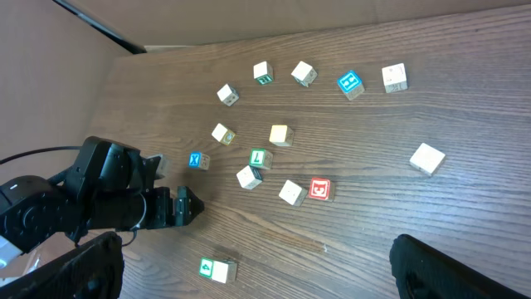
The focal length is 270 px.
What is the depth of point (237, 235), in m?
0.492
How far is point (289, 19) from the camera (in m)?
0.527
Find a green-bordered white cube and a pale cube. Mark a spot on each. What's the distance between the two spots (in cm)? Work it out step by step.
Green-bordered white cube: pixel (260, 159), depth ~ 47.5 cm
Pale cube: pixel (426, 159), depth ~ 34.6 cm
Gap in the image plane ~ 21.6 cm
Depth gap = 47.5 - 34.6 = 12.9 cm
Distance = sqrt(gap in the image plane**2 + depth gap**2) = sqrt(21.6**2 + 12.9**2) = 25.2 cm
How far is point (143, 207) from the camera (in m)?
0.424
